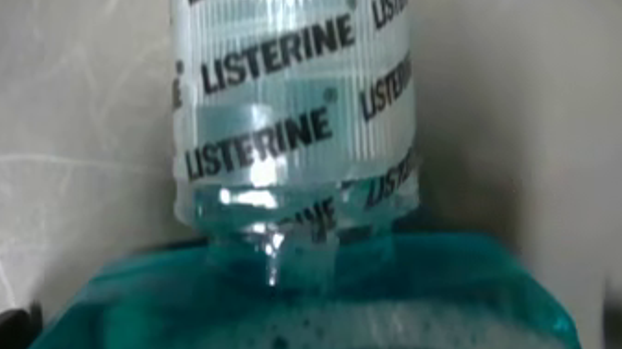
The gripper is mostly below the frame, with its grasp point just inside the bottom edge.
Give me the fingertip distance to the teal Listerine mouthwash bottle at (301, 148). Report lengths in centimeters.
3.8 centimeters.
